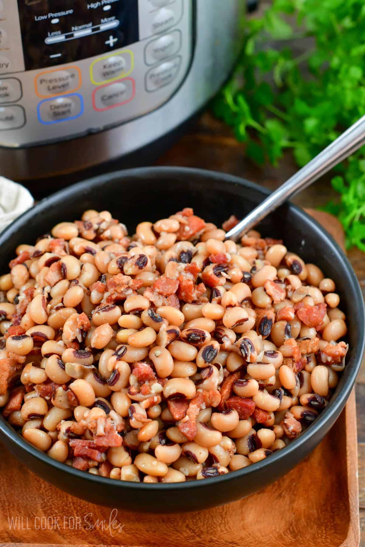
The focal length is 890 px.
1. Is the black eyed pea at pixel (150, 465) nearer than 17 in to the camera or not?
Yep.
2. Depth reading at point (93, 59)? [inches] Digits only.
15.6
3. The bacon piece at pixel (196, 409) is how far from the black eyed pea at pixel (150, 465)? [inches] Digits only.
1.1
4. How far is point (168, 0) from where the picture was taken? [inches] Digits only.
15.7
5. What distance is there between point (168, 0) and point (162, 309)? [inches] Digits only.
5.7
6. How far is point (162, 309) from me, looking through this camera? [inches] Digits only.
13.8
7. What's the camera depth reading for the bacon piece at pixel (196, 409)? [inches] Digits only.
13.2
